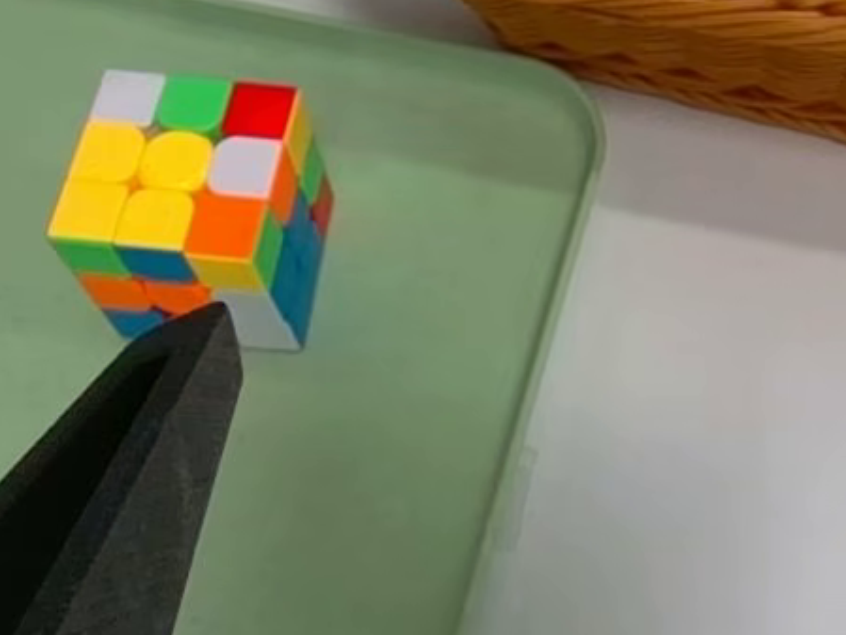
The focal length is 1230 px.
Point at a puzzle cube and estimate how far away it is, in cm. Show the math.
Location: (195, 204)
Endpoints: (58, 196), (328, 221)
Size in the image = sqrt((328 - 58)**2 + (221 - 196)**2) = 271 px
Real size ~ 7.5 cm
Distance = focal length * real size / size in the image = 1230 * 7.5 / 271 = 34.0 cm
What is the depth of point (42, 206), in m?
0.384
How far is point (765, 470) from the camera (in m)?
0.350
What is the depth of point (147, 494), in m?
0.096
